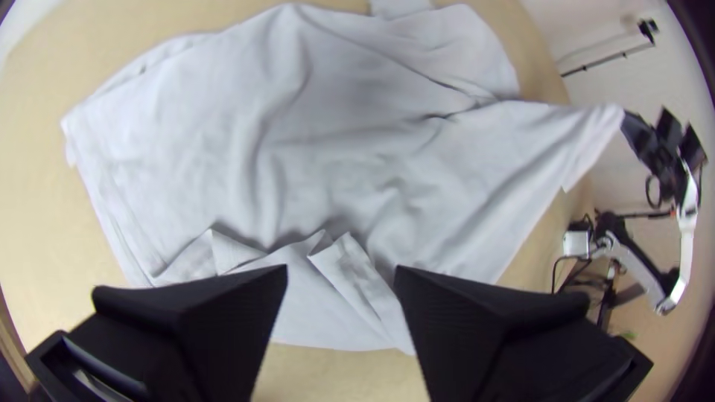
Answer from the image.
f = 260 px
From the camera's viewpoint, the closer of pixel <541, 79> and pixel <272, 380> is pixel <272, 380>.
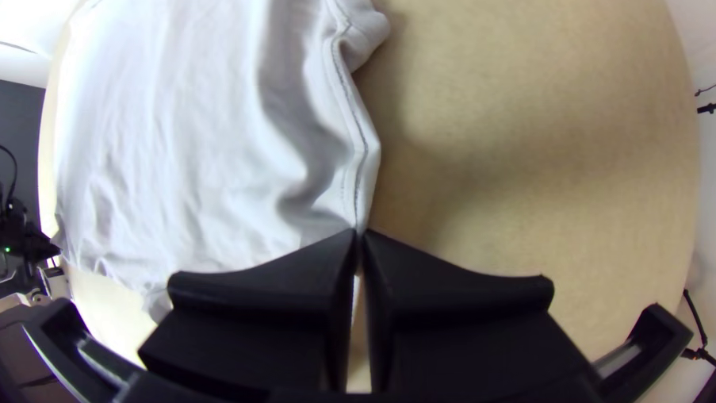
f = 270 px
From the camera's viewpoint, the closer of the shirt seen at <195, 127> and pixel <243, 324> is pixel <243, 324>.
